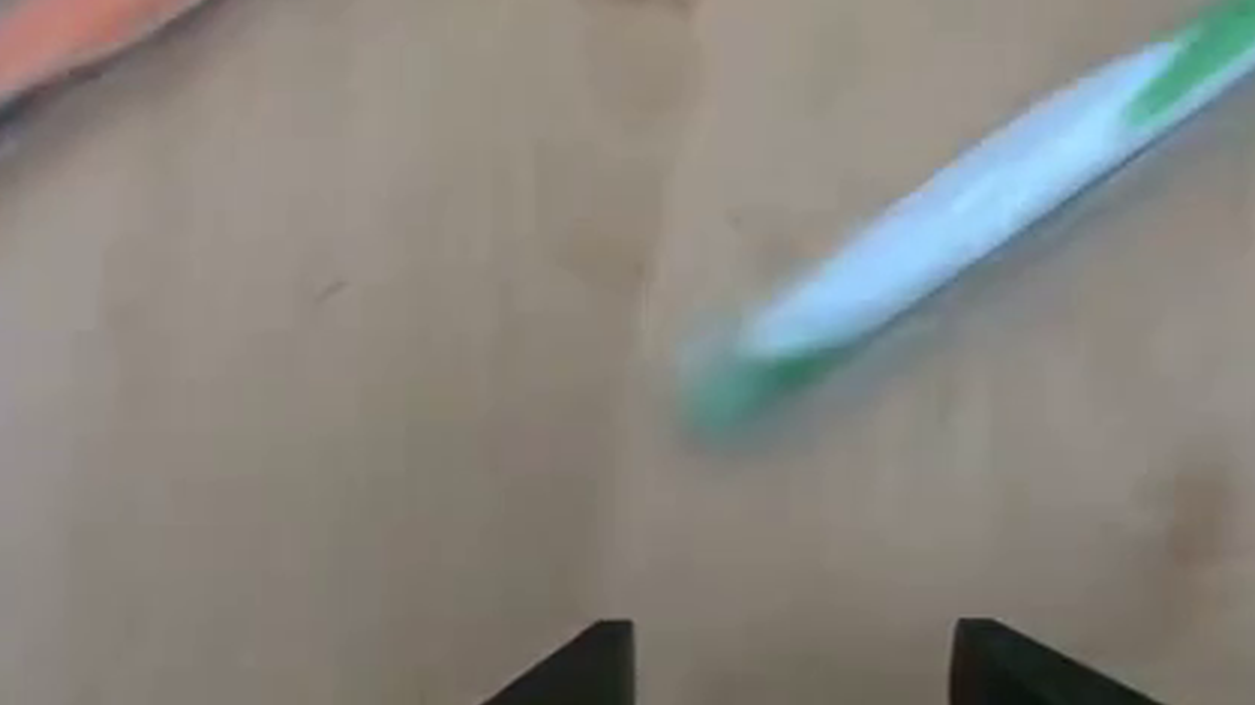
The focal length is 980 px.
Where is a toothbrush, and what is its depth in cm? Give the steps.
Location: (1049, 154)
Opposite edges: (1027, 114), (1080, 194)
Size in pixels = √((1080 - 1027)² + (194 - 114)²) = 96 px
Real size ≈ 1.2 cm
Distance = focal length · real size / size in pixels = 980 · 1.2 / 96 = 12.2 cm
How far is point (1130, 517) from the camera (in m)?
0.12
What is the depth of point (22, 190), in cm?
14.7
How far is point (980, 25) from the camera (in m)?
0.13
